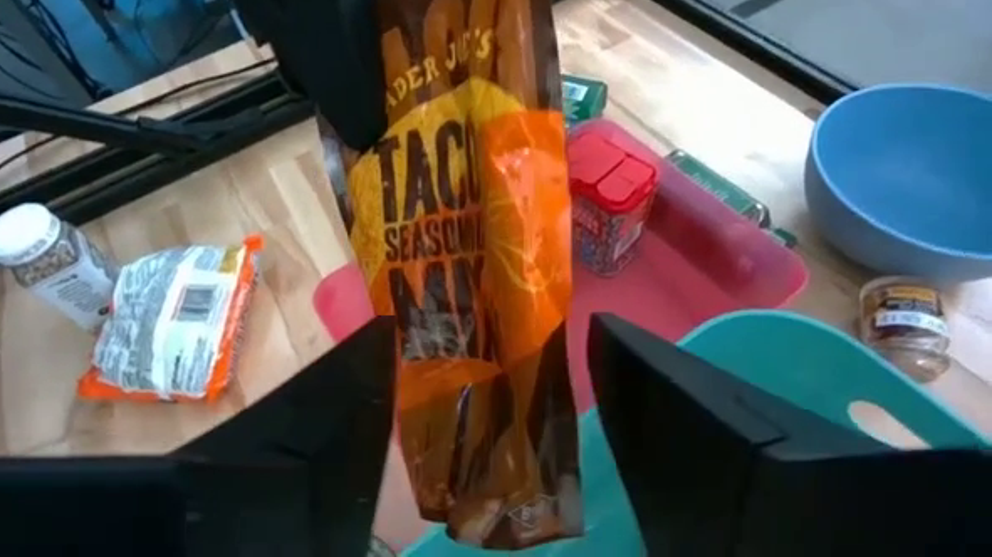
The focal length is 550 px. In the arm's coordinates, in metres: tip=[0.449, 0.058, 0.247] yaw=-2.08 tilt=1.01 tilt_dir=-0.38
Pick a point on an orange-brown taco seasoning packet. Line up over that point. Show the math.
Orange-brown taco seasoning packet: pixel (464, 239)
Going straight down, the gripper lands at: (506, 345)
Offset right in the picture ~ -0.005 m
Offset up in the picture ~ 0.015 m
Picture right, in the arm's axes = (cos(yaw), sin(yaw)) = (cos(-2.08), sin(-2.08)) = (-0.487, -0.873)
Picture up, in the arm's axes = (-sin(yaw), cos(yaw)) = (0.873, -0.487)
Move = offset right * picture right + offset up * picture up = -0.005 * (-0.487, -0.873) + 0.015 * (0.873, -0.487) = (0.016, -0.003) m
Goal = tip + move = (0.449, 0.058) + (0.016, -0.003) = (0.465, 0.055) m
Length of the move = sqrt(0.016**2 + (-0.003)**2) = 0.016 m
Lined up already (within 0.02 m)? 0.016 < 0.02, so yes
